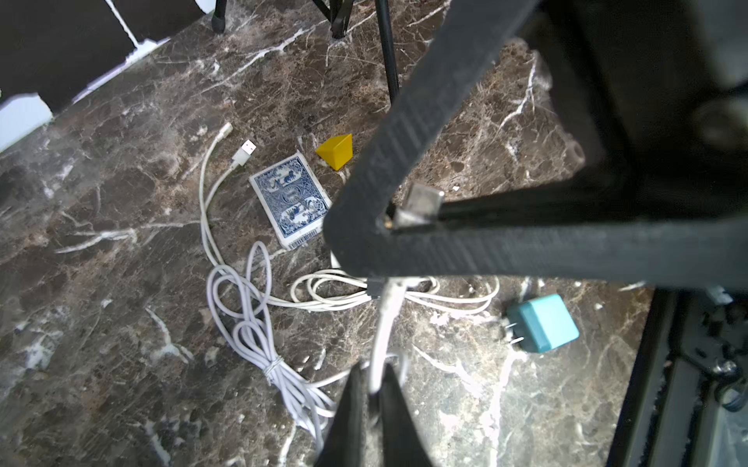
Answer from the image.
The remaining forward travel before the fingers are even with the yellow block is 237mm.
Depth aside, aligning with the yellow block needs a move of 35mm left and 27mm up.
